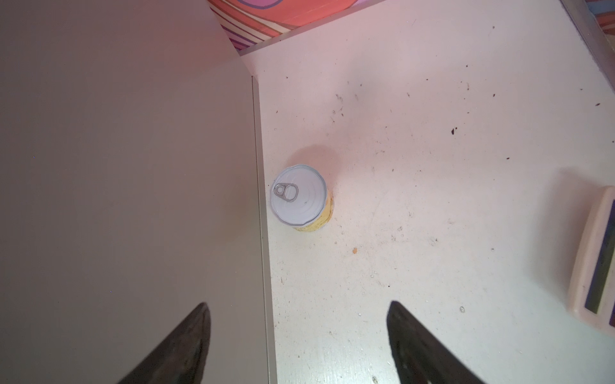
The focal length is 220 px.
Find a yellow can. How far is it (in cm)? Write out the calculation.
Position in the image: (299, 196)
Edge pixels: (271, 209), (327, 189)
Size in pixels = √((327 − 271)² + (209 − 189)²) = 59 px
Actual size ≈ 7.5 cm
Distance from the camera = focal length × actual size ÷ size in pixels = 220 × 7.5 ÷ 59 = 28.0 cm
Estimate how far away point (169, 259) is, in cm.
16.3
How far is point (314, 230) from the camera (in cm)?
30.7
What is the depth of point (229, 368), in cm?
20.5
